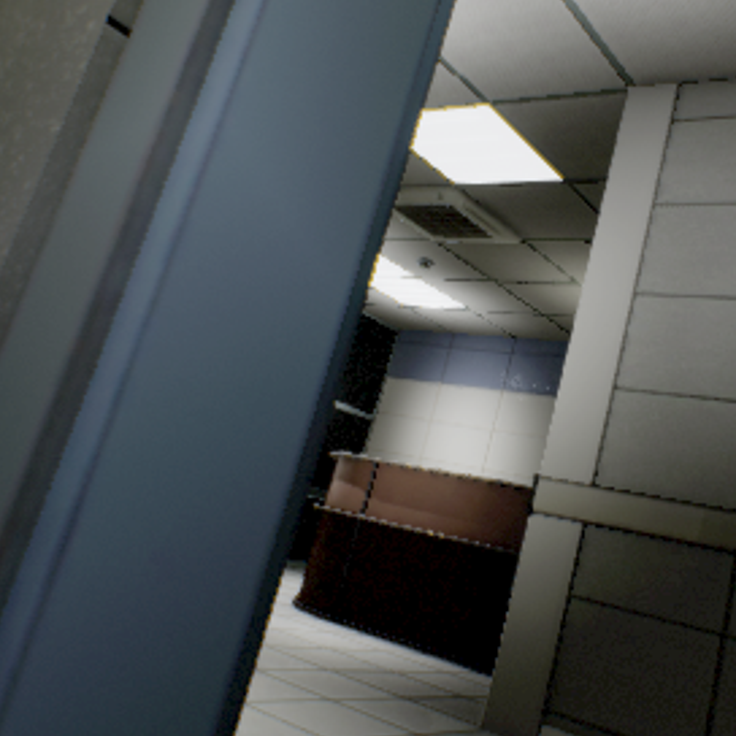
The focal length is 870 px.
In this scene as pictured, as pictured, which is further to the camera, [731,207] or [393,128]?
[731,207]

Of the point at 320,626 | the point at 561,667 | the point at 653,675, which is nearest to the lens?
the point at 653,675

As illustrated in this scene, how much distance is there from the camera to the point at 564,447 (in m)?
4.07

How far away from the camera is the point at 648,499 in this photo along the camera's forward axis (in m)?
3.68

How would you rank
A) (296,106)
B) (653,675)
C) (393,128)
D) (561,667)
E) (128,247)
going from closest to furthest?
(128,247) < (296,106) < (393,128) < (653,675) < (561,667)

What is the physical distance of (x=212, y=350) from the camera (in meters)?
0.80

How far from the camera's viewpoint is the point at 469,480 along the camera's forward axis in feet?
20.0

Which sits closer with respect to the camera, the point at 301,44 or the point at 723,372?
the point at 301,44

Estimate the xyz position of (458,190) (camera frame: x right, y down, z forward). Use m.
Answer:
(0.72, -1.36, 6.57)

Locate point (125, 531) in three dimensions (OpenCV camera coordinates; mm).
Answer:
(-182, 128, 763)

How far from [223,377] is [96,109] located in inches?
13.7

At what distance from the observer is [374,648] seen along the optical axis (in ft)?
18.9

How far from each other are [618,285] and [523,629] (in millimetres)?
1685

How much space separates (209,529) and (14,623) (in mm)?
156

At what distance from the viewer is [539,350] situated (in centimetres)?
1044

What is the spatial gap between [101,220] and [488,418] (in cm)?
1004

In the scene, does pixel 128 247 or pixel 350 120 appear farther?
pixel 350 120

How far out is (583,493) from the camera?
3.91 meters

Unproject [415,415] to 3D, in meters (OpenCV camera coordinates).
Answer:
(0.70, 0.60, 11.46)

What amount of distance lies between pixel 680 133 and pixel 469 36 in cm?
123

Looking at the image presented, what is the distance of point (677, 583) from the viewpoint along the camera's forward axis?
3.54 metres

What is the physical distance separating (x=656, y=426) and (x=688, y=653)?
986mm

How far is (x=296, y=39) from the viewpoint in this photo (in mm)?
830
